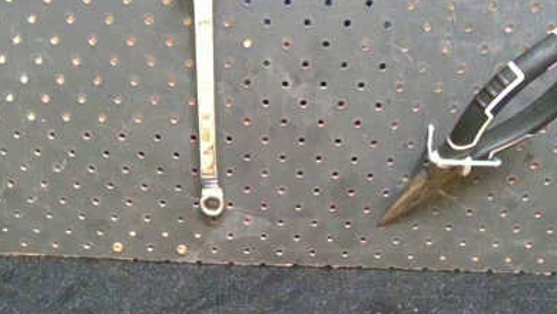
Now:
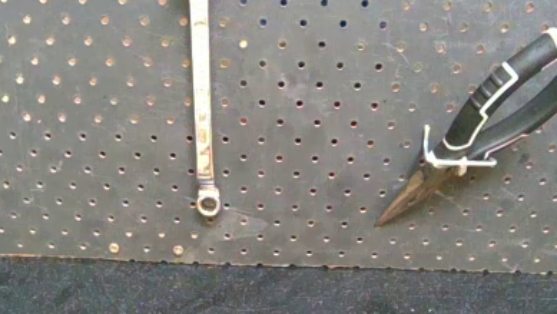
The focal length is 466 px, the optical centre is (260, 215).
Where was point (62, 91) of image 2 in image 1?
[66, 90]
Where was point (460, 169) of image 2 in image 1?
[464, 169]
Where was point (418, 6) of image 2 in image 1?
[423, 6]
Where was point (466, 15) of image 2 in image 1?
[470, 14]
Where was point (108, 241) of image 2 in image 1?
[111, 240]
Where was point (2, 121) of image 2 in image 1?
[6, 120]
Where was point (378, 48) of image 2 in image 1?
[382, 47]
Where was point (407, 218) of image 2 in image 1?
[411, 218]
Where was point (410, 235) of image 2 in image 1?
[413, 235]
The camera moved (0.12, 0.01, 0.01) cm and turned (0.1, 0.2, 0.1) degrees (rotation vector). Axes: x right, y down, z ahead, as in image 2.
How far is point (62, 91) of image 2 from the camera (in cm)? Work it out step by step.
Same point in image 1: (66, 90)
Lens distortion: small
With the camera's turn undone = (66, 90) rotated by (-0.1, -0.2, -0.1) degrees = (64, 91)
Parallax in x = 64 − 62 = 2 px, too small to triangulate
Estimated depth ≈ 32.6 cm
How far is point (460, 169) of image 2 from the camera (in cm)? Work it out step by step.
Same point in image 1: (464, 169)
Lens distortion: small
With the camera's turn undone = (464, 169) rotated by (-0.1, -0.2, -0.1) degrees = (462, 170)
Parallax in x = 462 − 460 = 2 px, too small to triangulate
Estimated depth ≈ 30.3 cm
